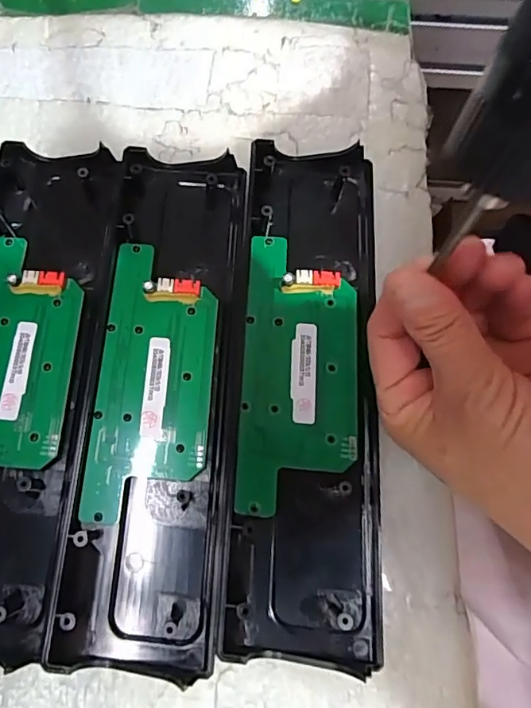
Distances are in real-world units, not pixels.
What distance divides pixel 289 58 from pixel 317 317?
178 mm

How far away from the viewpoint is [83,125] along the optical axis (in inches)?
11.14

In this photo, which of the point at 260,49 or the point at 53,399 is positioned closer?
the point at 53,399

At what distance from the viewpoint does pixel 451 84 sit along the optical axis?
0.426 meters

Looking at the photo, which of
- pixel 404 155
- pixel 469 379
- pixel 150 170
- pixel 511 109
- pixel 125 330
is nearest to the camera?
pixel 511 109

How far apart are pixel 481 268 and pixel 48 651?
218 mm

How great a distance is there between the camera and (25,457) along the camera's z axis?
0.220m

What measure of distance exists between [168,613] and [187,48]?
1.049 ft

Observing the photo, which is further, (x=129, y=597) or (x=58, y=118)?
(x=58, y=118)

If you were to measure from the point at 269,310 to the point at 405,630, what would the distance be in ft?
0.502

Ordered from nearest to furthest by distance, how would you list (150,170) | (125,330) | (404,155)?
(125,330), (150,170), (404,155)

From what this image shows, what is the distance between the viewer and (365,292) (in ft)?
0.899

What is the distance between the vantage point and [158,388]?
0.777 feet

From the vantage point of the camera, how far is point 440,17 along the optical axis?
37.2 centimetres

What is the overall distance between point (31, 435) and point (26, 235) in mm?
112

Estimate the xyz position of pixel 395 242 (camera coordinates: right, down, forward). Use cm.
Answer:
(7.0, -6.4, 29.5)

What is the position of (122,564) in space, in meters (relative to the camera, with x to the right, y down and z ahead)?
(-0.066, 0.093, 0.220)

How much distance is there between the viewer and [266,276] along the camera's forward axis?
0.260 meters

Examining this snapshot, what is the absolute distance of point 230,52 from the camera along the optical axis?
30.9 centimetres

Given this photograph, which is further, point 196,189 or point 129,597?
point 196,189

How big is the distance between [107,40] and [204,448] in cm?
26.4

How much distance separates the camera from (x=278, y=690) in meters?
0.219

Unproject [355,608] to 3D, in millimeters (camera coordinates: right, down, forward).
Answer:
(35, 107, 228)
